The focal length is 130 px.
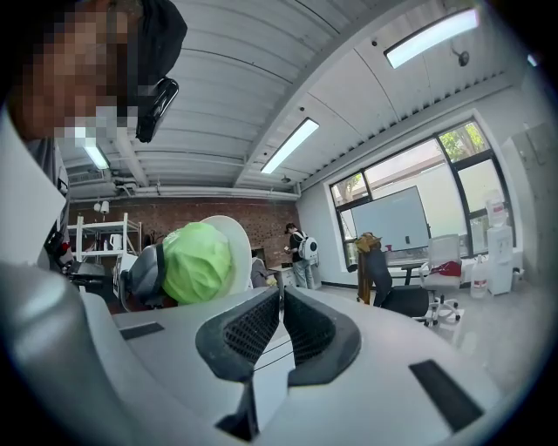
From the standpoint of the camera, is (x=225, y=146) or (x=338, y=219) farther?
(x=338, y=219)

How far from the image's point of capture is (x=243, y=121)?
1.37 metres

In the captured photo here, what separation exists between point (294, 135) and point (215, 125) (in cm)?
98.0

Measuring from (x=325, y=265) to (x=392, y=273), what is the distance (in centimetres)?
154.2

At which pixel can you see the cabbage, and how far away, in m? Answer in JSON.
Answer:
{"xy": [196, 261], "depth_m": 0.107}

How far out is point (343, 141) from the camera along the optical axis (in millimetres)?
1928

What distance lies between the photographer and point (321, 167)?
9.066 feet

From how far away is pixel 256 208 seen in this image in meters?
3.08

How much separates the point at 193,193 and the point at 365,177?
3404 millimetres

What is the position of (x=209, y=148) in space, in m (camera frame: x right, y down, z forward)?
(-1.071, -1.087, 1.689)

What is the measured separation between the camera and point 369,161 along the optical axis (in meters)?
2.10

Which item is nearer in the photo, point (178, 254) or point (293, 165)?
point (178, 254)

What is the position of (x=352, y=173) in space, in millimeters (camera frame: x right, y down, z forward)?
(1561, -1035, 2595)

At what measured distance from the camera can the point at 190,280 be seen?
102 millimetres

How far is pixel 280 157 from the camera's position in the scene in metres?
1.69

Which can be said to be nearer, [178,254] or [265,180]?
[178,254]

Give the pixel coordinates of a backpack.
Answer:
(302, 249)

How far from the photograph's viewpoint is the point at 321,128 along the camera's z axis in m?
1.63

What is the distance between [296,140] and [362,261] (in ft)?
4.98
